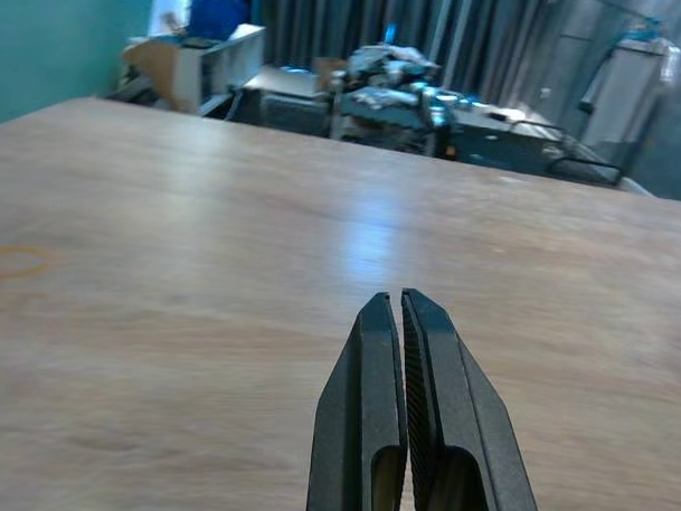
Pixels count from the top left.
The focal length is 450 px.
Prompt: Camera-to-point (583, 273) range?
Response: Point (583, 273) sits 41.4 centimetres from the camera.

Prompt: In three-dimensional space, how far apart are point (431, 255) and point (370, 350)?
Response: Between point (431, 255) and point (370, 350), the distance is 32.3 centimetres.

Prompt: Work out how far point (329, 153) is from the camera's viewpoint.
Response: The distance between the lens and point (329, 153) is 58.7 centimetres.

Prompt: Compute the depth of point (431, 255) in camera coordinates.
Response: By my estimate, point (431, 255) is 39.6 centimetres from the camera.

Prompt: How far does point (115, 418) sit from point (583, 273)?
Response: From point (583, 273) to point (115, 418) it is 39.3 centimetres.

